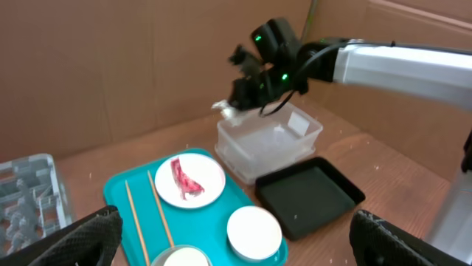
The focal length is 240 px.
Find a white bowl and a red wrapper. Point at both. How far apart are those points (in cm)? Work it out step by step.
White bowl: at (254, 233), depth ~ 53.8 cm
Red wrapper: at (184, 177), depth ~ 64.4 cm
Offset across the image ~ 20.7 cm
Depth offset = 64.4 - 53.8 = 10.6 cm
Straight-line distance = sqrt(offset across the image**2 + depth offset**2) = sqrt(20.7**2 + 10.6**2) = 23.3 cm
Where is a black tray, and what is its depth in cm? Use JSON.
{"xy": [310, 196], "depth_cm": 67.6}
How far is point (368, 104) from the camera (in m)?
0.948
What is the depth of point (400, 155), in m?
0.894
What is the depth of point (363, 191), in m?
0.724
